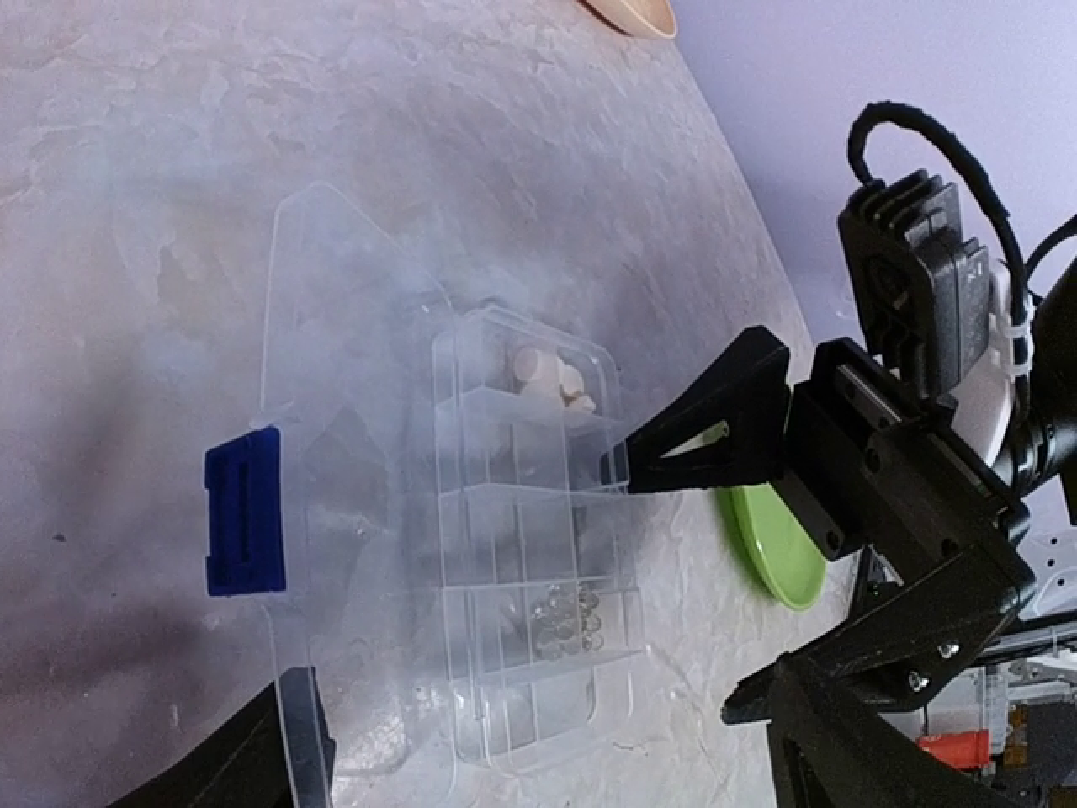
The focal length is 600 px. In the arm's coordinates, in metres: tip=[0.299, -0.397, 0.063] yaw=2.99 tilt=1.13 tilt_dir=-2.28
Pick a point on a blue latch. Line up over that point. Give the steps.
Blue latch: pixel (244, 564)
Where the gripper would land: (377, 684)
Gap right in the image ≈ -0.048 m
Gap up in the image ≈ 0.020 m
Image right, in the arm's axes = (cos(yaw), sin(yaw)) = (cos(2.99), sin(2.99)) = (-0.989, 0.151)
Image up, in the arm's axes = (-sin(yaw), cos(yaw)) = (-0.151, -0.989)
Move = gap right × image right + gap up × image up = -0.048 × (-0.989, 0.151) + 0.020 × (-0.151, -0.989) = (0.044, -0.027) m
Target = tip + move = (0.299, -0.397) + (0.044, -0.027) = (0.343, -0.424) m
Distance to move = √(0.044² + (-0.027)²) = 0.052 m
Lined up already (within 0.02 m)? 0.052 ≥ 0.02, so no
